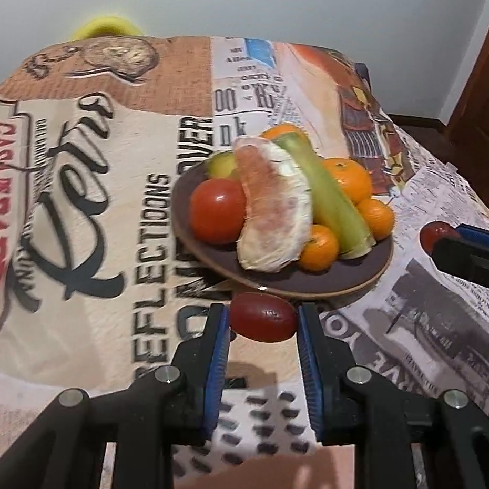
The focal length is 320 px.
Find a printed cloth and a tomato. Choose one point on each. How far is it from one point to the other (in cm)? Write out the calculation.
Printed cloth: at (53, 186), depth ≈ 23.0 cm
Tomato: at (218, 210), depth ≈ 21.9 cm
Offset in the image plane ≈ 15.0 cm
Depth offset = 23.0 − 21.9 = 1.1 cm
Distance = √(offset in the image plane² + depth offset²) = √(15.0² + 1.1²) = 15.0 cm
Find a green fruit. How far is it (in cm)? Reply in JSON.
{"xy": [329, 197], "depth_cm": 23.9}
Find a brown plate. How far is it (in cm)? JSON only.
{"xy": [332, 281], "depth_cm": 22.7}
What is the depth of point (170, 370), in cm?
7.6
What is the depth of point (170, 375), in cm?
7.5
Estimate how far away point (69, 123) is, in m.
0.29
